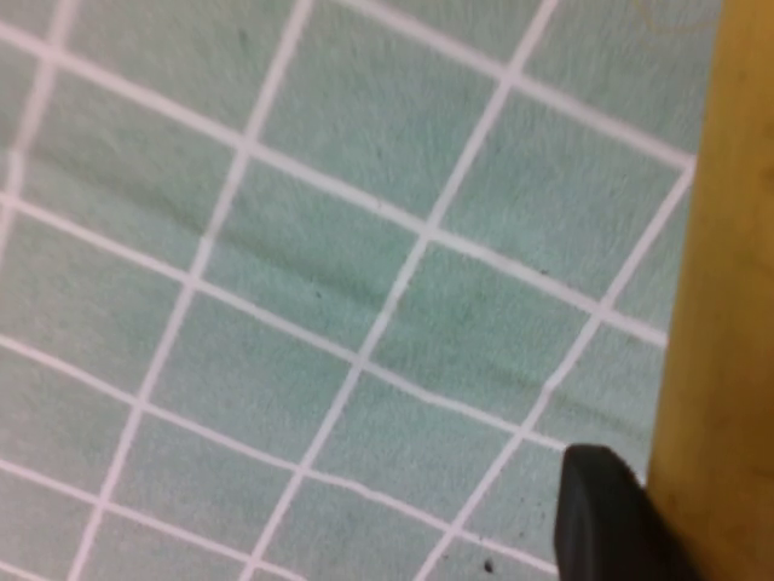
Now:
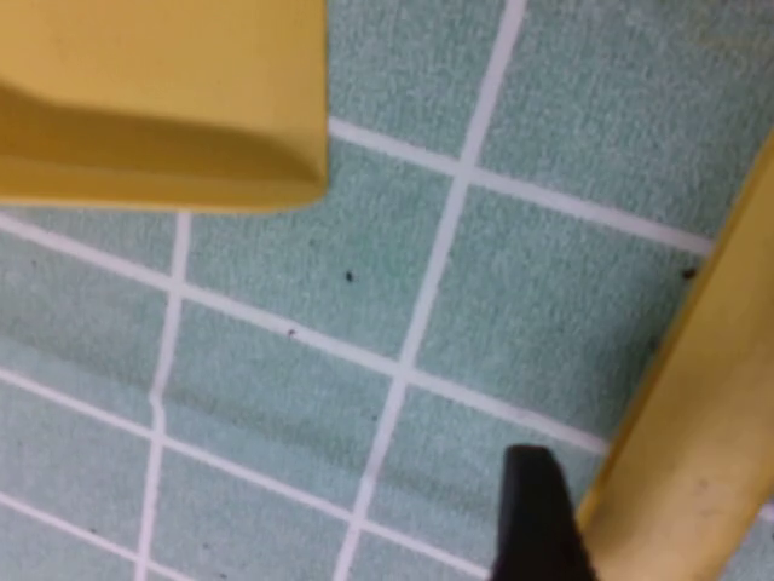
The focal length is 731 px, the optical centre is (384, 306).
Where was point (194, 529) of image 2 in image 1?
out of view
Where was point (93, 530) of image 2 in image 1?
out of view
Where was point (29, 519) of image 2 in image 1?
out of view
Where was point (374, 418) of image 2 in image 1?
[20, 94]
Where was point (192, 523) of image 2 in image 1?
out of view
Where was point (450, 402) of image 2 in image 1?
[85, 80]
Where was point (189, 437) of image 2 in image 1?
out of view
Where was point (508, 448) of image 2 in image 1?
on the gripper
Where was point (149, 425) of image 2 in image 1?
out of view
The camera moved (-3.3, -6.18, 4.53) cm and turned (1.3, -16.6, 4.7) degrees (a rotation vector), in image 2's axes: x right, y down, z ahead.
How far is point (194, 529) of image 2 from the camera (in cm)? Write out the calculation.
In image 1: out of view, so can't triangulate
Depth by eye ≈ 17.2 cm
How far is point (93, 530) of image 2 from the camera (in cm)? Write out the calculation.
In image 1: out of view, so can't triangulate
Depth by eye ≈ 18.3 cm
